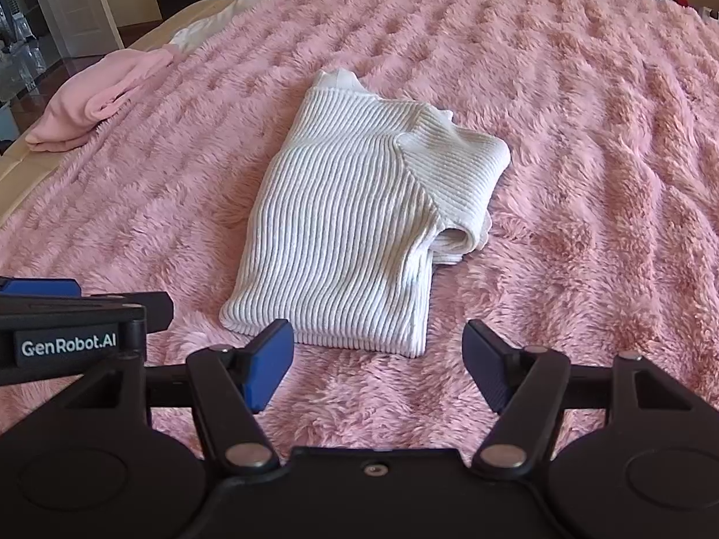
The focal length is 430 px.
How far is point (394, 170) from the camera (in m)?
0.351
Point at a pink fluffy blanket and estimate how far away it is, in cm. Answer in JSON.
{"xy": [664, 205], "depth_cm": 35.3}
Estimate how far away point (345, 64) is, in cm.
55.8
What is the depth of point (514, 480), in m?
0.051
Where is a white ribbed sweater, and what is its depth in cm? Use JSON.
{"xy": [372, 192], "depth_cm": 33.9}
